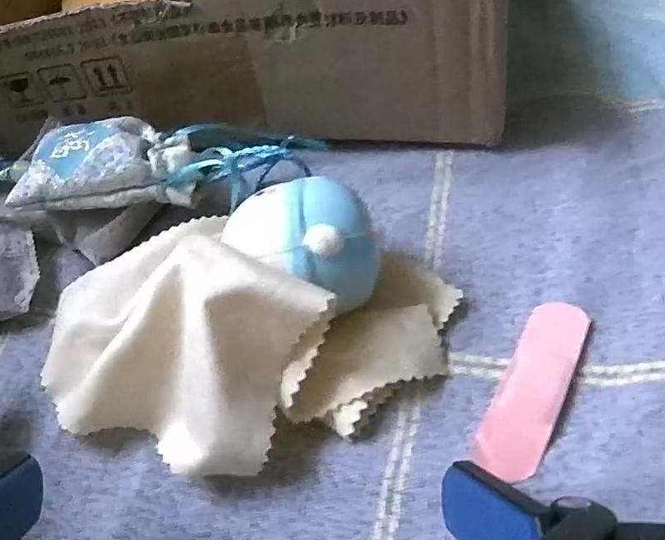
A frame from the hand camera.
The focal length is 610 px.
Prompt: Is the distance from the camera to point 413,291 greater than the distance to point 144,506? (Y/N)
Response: Y.

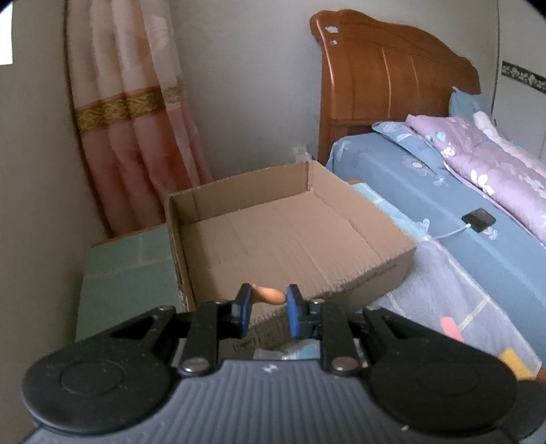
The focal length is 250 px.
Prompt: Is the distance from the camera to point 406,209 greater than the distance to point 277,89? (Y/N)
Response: N.

